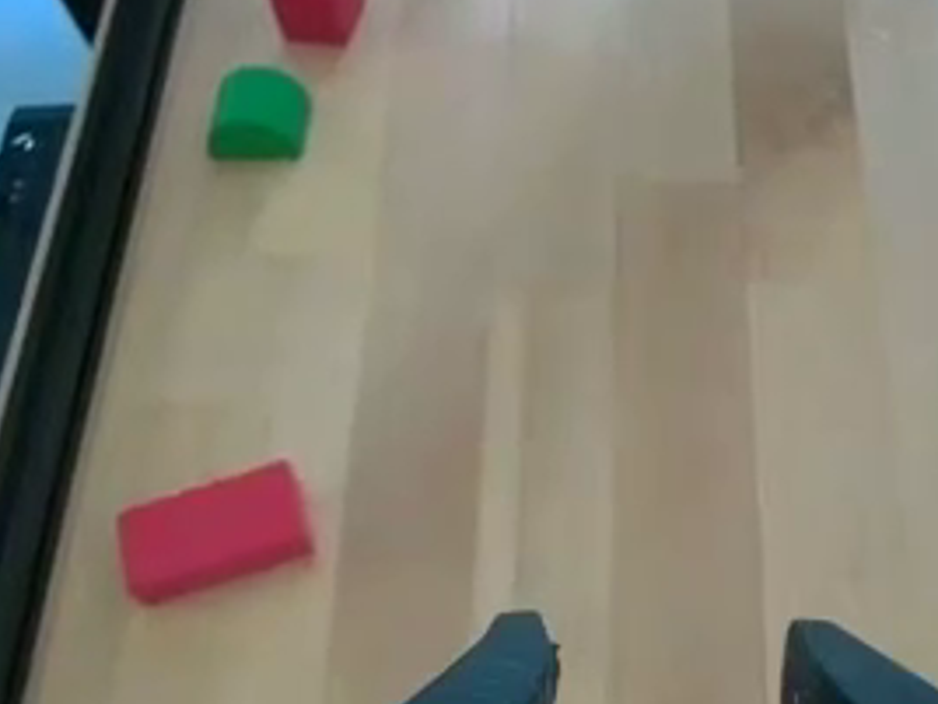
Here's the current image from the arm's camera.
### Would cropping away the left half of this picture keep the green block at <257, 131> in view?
No

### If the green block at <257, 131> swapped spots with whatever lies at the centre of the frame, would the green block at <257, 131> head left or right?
Right

